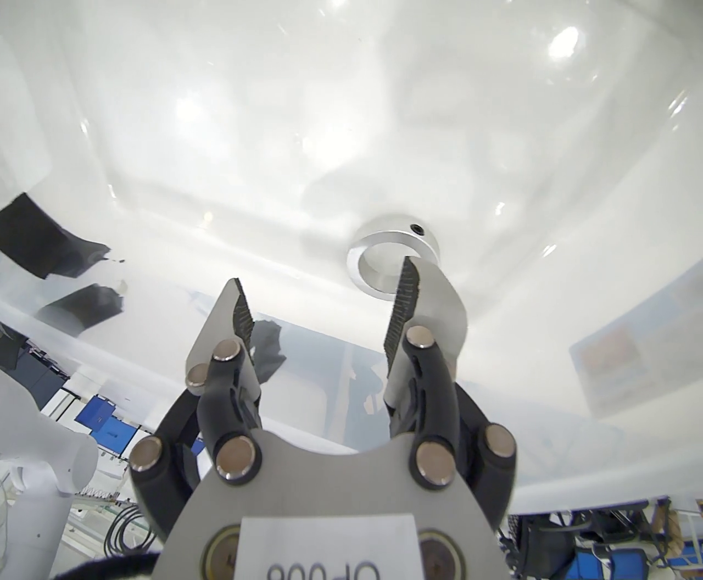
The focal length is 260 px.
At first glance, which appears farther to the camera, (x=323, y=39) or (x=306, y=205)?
(x=306, y=205)

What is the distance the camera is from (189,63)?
10.9cm

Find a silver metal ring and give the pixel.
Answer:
[379,240]

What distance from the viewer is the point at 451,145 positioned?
0.106 meters

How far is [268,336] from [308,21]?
0.149 m

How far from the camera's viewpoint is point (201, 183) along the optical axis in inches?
6.10

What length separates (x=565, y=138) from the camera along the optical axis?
0.305 feet

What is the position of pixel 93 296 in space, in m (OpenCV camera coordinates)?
(-0.148, 0.012, 0.150)

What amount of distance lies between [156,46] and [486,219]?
0.169m

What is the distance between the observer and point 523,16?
7.3 centimetres

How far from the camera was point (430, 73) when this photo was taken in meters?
0.091

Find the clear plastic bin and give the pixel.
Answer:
(329,110)

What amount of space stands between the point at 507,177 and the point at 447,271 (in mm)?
60

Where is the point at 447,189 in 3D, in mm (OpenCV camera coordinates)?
(49, -41, 120)

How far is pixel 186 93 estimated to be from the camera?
119mm

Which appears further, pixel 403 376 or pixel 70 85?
pixel 70 85

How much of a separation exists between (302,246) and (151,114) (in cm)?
10.6

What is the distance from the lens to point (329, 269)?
17.9cm

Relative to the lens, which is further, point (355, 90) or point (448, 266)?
point (448, 266)
